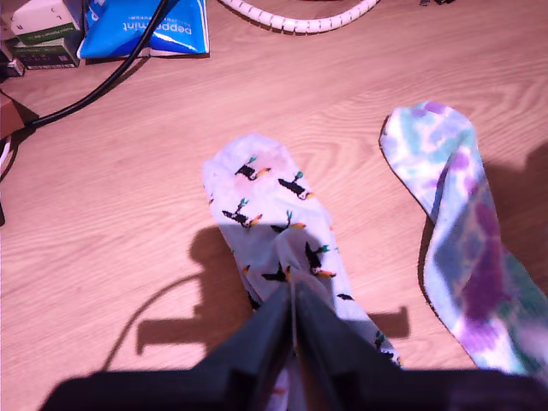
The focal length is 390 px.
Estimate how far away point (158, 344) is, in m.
0.280
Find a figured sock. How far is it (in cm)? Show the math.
Pixel: (275, 226)
Endpoints: (244, 286), (335, 241)
Size in pixels = sqrt((335 - 244)^2 + (286 - 241)^2) = 102 px
True size ≈ 7.3 cm
Depth = focal length * true size / size in pixels = 390 * 7.3 / 102 = 27.9 cm
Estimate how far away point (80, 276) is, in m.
0.298
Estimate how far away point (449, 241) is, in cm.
28.4
